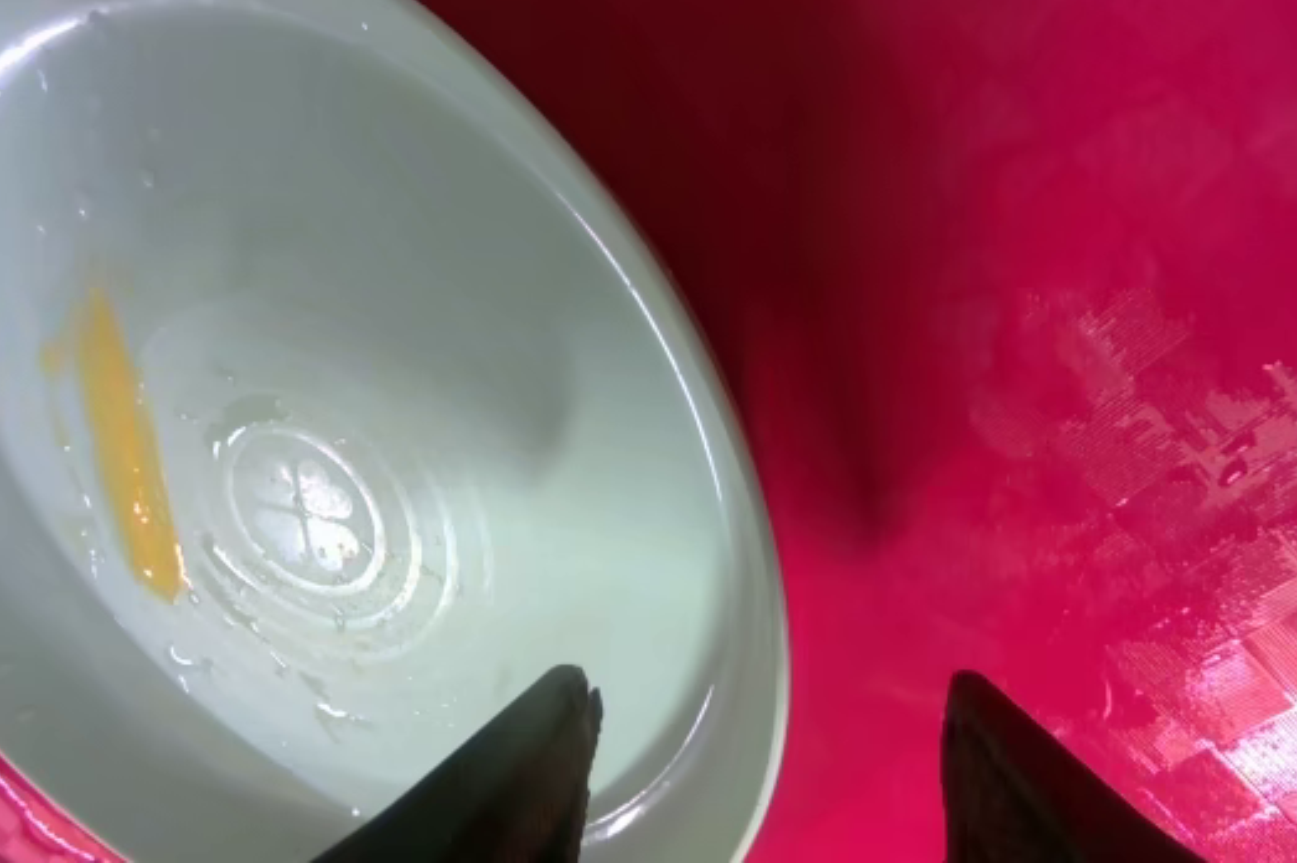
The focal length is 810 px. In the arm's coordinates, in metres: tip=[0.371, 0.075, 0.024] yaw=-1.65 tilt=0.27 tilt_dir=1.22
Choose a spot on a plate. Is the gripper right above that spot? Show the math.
Plate: at (348, 417)
Where the gripper would land: (813, 576)
Offset right in the image ≈ -0.069 m
Offset up in the image ≈ 0.023 m
Image right, in the arm's axes = (cos(yaw), sin(yaw)) = (cos(-1.65), sin(-1.65)) = (-0.079, -0.997)
Image up, in the arm's axes = (-sin(yaw), cos(yaw)) = (0.997, -0.079)
Move = offset right × image right + offset up × image up = -0.069 × (-0.079, -0.997) + 0.023 × (0.997, -0.079) = (0.028, 0.067) m
Target = tip + move = (0.371, 0.075) + (0.028, 0.067) = (0.399, 0.142) m
Length of the move = √(0.028² + 0.067²) = 0.073 m
Lined up (within 0.02 m)? 0.073 ≥ 0.02, so no
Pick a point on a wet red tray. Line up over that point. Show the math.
Wet red tray: at (1216, 343)
Where the gripper would land: (813, 576)
Offset right in the image ≈ 0.048 m
Offset up in the image ≈ 0.041 m
Image right, in the arm's axes = (cos(yaw), sin(yaw)) = (cos(-1.65), sin(-1.65)) = (-0.079, -0.997)
Image up, in the arm's axes = (-sin(yaw), cos(yaw)) = (0.997, -0.079)
Move = offset right × image right + offset up × image up = 0.048 × (-0.079, -0.997) + 0.041 × (0.997, -0.079) = (0.037, -0.051) m
Target = tip + move = (0.371, 0.075) + (0.037, -0.051) = (0.408, 0.024) m
Length of the move = √(0.037² + (-0.051)²) = 0.063 m
Lined up already (within 0.02 m)? 0.063 ≥ 0.02, so no
